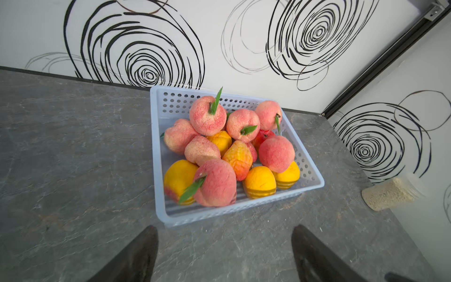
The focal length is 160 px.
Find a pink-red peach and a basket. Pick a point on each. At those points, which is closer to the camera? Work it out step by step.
Pink-red peach: pixel (276, 152), depth ≈ 31.5 cm
Basket: pixel (171, 100), depth ≈ 35.9 cm
Comparison: 31.5 < 35.9
Closer to the camera: pink-red peach
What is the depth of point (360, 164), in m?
0.639
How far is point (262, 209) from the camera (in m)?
0.349
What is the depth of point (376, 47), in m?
0.556
